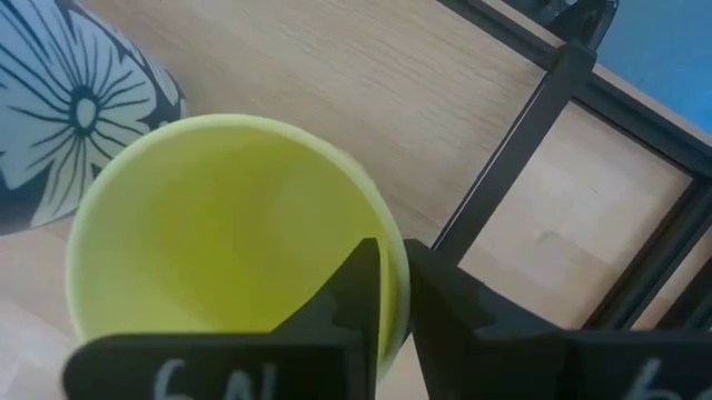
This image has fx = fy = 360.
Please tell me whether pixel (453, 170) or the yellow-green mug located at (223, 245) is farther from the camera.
Pixel (453, 170).

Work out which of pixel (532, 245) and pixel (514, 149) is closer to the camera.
Pixel (514, 149).

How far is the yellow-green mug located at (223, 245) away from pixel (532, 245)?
Roughly 28.0 cm.

